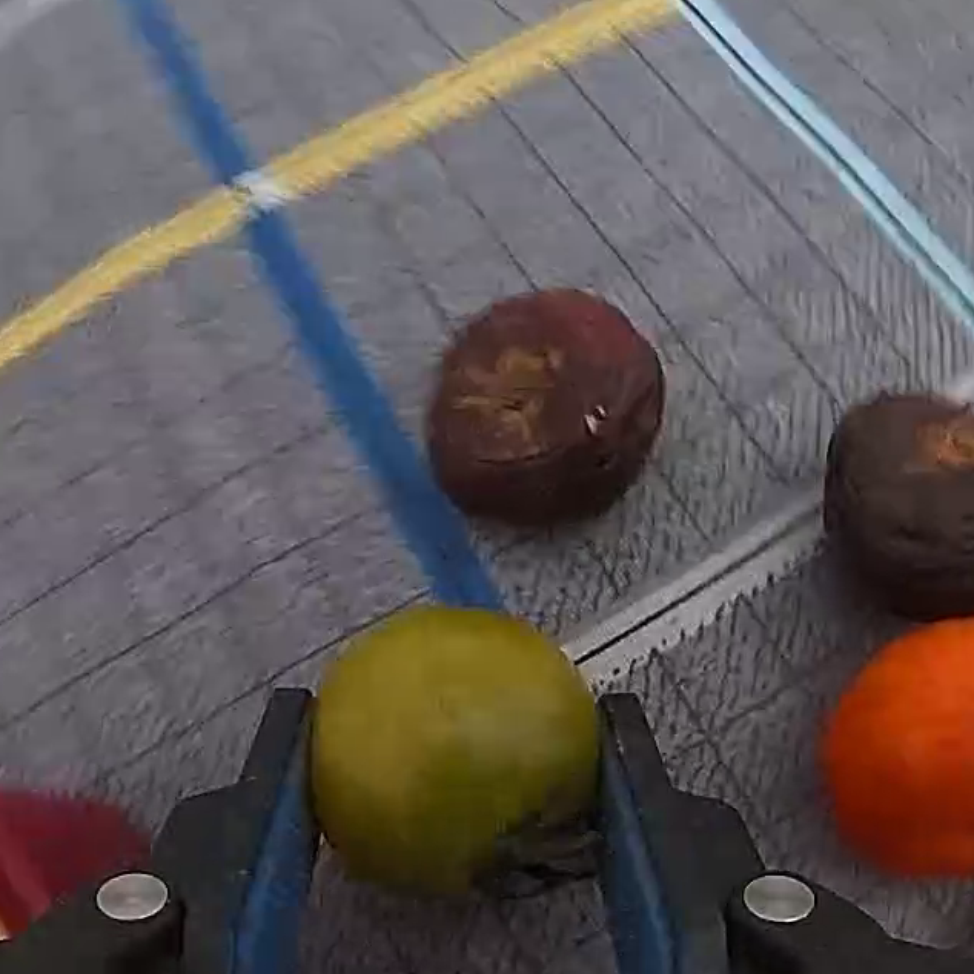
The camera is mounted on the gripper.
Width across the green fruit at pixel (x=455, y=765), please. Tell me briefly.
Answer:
3.5 centimetres
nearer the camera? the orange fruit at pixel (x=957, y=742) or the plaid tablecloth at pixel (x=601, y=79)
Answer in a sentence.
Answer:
That's the orange fruit.
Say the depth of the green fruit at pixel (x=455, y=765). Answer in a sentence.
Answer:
Its depth is about 10.4 centimetres.
